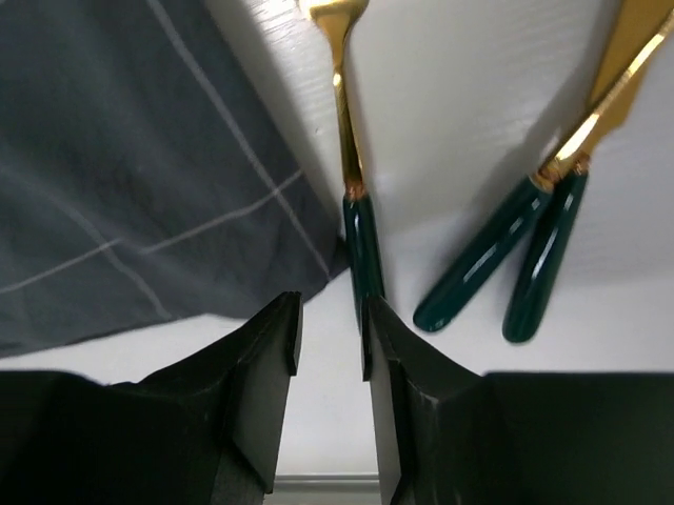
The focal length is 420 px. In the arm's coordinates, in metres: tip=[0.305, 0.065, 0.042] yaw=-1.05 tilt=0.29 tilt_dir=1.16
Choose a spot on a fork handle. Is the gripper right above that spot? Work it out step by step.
Fork handle: at (363, 253)
Spot straight below the gripper: (341, 265)
Offset right in the picture ≈ 0.008 m
Offset up in the picture ≈ 0.008 m
Picture right, in the arm's axes = (cos(yaw), sin(yaw)) = (cos(-1.05), sin(-1.05)) = (0.498, -0.867)
Picture up, in the arm's axes = (-sin(yaw), cos(yaw)) = (0.867, 0.498)
Move = offset right · picture right + offset up · picture up = 0.008 · (0.498, -0.867) + 0.008 · (0.867, 0.498) = (0.011, -0.003) m
Goal = tip + move = (0.305, 0.065) + (0.011, -0.003) = (0.316, 0.062) m
Distance to move = √(0.011² + (-0.003)²) = 0.011 m
Lined up (within 0.02 m)? 0.011 < 0.02, so yes
